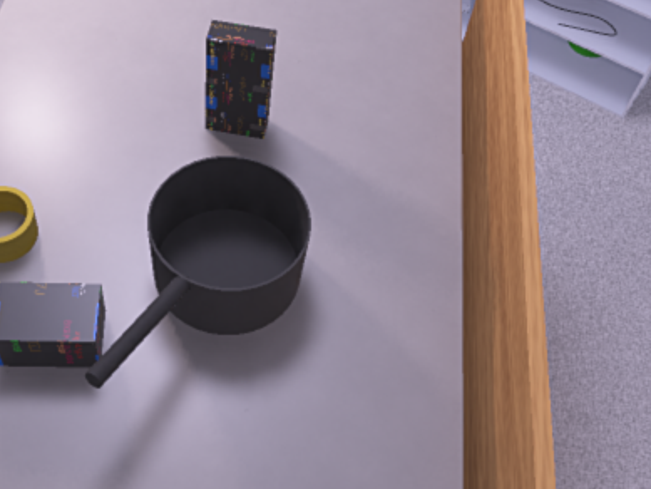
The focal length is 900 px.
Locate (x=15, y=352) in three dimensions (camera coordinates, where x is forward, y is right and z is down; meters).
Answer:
(1.038, -0.367, 0.130)

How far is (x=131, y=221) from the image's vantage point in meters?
1.204

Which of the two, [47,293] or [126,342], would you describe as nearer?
[126,342]

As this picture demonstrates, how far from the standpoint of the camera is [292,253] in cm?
120.2

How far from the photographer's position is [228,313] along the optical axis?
1.081 metres

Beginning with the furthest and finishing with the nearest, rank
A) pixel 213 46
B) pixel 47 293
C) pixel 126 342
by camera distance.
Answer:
pixel 213 46 > pixel 47 293 > pixel 126 342

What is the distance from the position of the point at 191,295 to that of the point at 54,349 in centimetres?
17.3

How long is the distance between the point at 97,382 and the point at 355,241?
436mm

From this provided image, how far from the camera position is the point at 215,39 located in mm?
1158

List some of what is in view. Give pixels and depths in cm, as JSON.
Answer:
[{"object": "pot", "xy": [220, 247], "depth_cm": 119.4}, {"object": "box", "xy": [238, 77], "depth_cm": 121.0}]

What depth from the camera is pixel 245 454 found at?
1048 mm

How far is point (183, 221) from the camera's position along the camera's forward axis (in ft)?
3.968

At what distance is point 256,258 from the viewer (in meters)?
1.191

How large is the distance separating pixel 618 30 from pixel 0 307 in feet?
6.395

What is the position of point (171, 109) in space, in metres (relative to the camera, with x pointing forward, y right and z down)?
(1.323, -0.231, -0.202)

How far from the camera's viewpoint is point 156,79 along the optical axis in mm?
1354

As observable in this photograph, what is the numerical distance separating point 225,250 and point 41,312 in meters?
0.265
